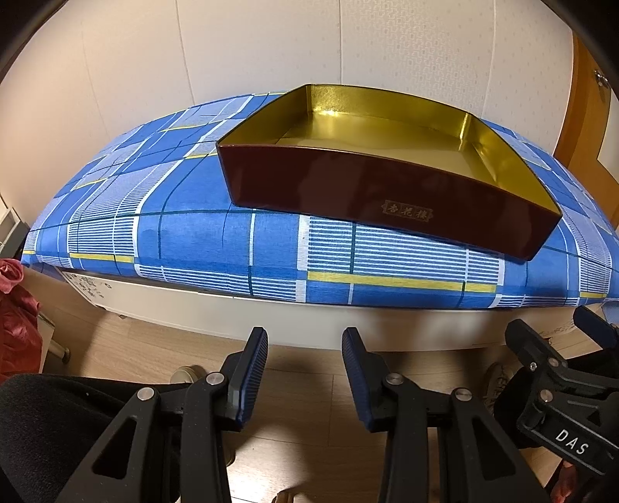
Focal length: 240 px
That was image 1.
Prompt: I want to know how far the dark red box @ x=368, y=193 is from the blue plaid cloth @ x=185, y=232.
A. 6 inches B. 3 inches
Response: A

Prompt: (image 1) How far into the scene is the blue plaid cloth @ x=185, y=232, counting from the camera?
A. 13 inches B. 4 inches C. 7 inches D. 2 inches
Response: C

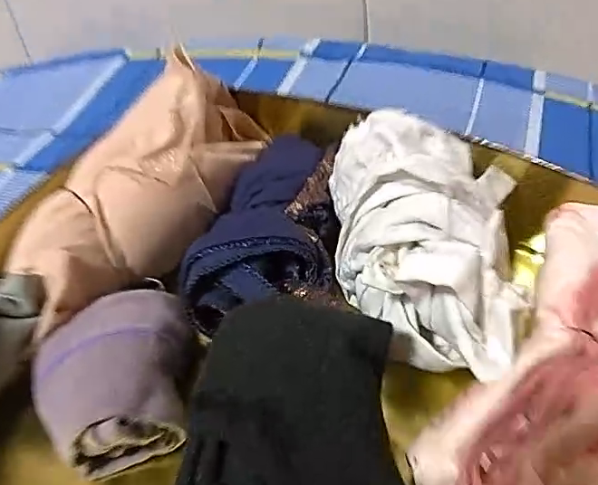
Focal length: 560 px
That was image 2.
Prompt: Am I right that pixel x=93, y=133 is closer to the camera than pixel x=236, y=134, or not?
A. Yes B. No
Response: B

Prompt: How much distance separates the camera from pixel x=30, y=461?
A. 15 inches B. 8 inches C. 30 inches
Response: B

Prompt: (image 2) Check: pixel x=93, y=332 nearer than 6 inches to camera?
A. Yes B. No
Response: B

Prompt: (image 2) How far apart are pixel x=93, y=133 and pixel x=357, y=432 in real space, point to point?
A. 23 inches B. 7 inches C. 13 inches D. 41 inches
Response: C

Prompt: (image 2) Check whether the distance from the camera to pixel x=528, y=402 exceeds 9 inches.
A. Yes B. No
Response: B

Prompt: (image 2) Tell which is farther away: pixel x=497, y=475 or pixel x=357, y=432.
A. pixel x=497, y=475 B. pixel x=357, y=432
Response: B

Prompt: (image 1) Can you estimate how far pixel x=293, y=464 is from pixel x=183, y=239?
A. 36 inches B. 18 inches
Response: B

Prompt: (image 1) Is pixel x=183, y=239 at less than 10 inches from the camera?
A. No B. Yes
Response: B

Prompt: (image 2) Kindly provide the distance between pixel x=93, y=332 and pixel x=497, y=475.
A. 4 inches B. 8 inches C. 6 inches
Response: C

